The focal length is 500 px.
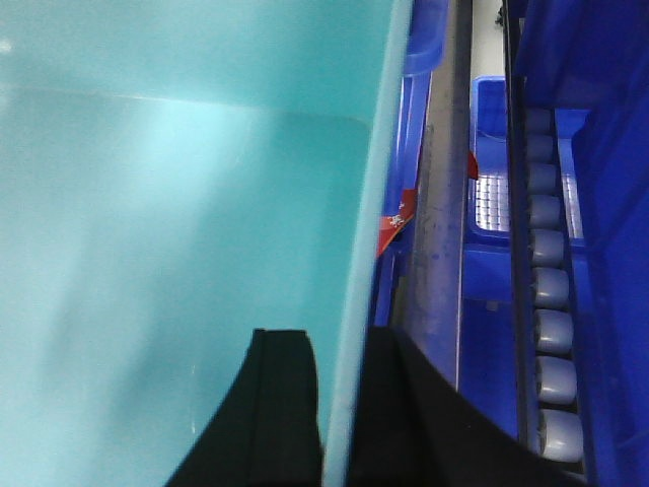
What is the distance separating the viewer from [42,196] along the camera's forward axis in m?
0.215

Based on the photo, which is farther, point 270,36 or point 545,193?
point 545,193

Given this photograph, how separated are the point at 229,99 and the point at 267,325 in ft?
0.342

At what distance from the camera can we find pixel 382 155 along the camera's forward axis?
0.117 meters

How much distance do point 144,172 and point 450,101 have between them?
0.278 m

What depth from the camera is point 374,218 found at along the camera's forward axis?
0.113m

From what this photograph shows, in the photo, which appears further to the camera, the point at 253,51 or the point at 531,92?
the point at 531,92

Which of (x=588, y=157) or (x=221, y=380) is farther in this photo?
(x=588, y=157)

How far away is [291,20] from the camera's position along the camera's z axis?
0.201 meters

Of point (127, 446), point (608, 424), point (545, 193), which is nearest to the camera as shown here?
point (127, 446)

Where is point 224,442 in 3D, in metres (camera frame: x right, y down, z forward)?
(-0.015, 0.032, 0.076)

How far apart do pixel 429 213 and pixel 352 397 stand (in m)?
0.296

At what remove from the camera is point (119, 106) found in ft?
0.764

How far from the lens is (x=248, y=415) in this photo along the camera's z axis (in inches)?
3.27

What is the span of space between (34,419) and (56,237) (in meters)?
0.073

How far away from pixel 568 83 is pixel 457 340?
27.5cm

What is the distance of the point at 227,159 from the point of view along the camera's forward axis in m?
0.221

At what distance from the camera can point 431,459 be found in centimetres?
7.0

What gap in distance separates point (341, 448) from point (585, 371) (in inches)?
12.98

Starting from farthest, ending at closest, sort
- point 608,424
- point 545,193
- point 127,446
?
point 545,193, point 608,424, point 127,446

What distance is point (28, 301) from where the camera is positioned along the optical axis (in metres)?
0.211

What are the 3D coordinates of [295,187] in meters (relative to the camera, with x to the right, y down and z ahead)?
(-0.012, -0.017, 0.216)

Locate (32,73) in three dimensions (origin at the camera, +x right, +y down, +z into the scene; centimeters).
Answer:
(-13.4, -7.1, 23.3)
